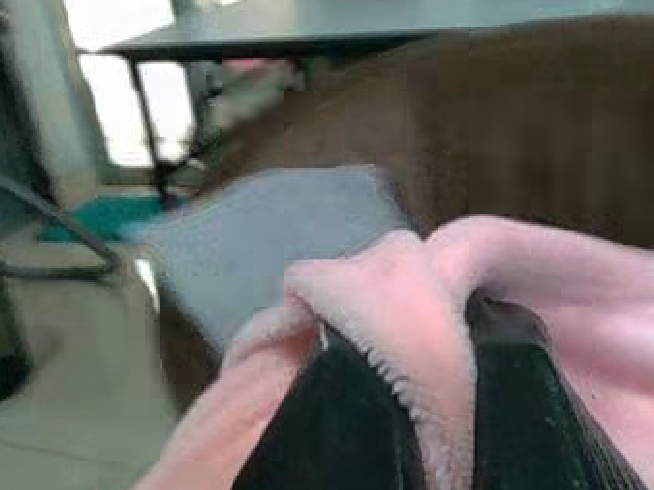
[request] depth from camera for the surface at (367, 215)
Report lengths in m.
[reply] 0.713 metres.
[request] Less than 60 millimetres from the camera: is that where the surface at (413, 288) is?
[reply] Nope.
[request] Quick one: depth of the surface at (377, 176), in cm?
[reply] 79.8 centimetres.
